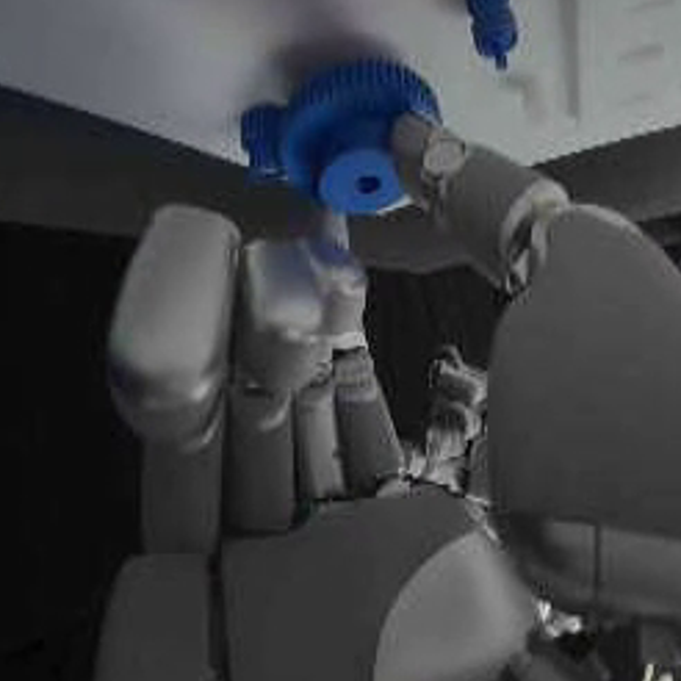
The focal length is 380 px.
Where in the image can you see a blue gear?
[355,128]

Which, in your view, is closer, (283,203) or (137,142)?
(137,142)

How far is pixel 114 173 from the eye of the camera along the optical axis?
0.181 m

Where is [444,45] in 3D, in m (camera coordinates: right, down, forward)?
(0.034, -0.082, 0.109)

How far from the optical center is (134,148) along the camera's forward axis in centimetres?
16.1

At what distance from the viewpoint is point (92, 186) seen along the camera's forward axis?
0.191 m

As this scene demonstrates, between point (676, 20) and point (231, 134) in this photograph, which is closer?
point (676, 20)

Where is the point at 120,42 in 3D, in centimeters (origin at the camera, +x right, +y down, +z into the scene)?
(-7.2, -6.9, 9.1)

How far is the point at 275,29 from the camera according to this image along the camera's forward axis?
0.098 metres

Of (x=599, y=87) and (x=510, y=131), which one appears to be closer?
(x=599, y=87)

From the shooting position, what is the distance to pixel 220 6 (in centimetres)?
8.6

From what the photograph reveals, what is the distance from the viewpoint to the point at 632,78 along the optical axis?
10.9 centimetres

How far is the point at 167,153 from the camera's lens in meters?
0.171

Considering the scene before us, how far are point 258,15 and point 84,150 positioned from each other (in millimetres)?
120

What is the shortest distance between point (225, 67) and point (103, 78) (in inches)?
1.75

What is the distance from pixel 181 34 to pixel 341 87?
53 mm

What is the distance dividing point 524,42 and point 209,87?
0.116 metres

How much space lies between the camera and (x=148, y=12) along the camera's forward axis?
83mm
